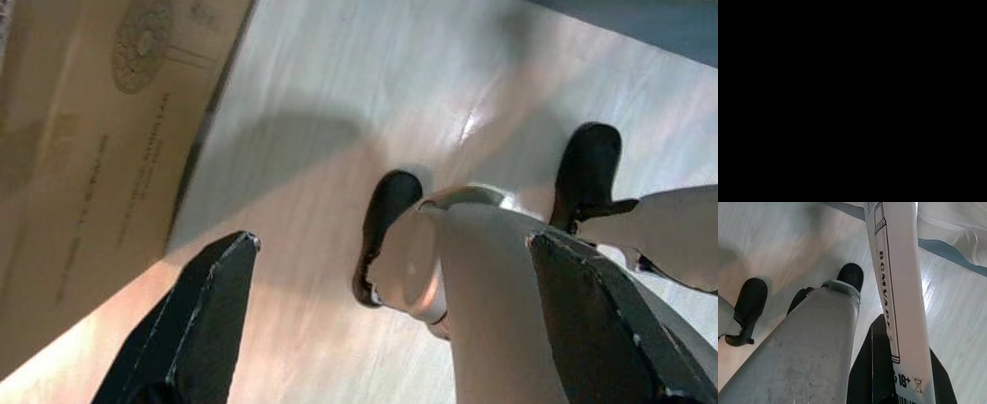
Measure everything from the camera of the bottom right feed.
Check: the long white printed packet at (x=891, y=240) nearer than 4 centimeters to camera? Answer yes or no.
No
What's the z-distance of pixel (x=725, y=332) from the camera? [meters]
About 0.484 meters from the camera.
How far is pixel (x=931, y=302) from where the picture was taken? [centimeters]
Its depth is about 62.3 centimeters.
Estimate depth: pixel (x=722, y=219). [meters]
That's 0.626 meters.
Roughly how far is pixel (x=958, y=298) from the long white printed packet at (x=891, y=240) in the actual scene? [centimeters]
Just about 62.4 centimeters.
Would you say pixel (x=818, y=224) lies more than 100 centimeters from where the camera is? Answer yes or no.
No
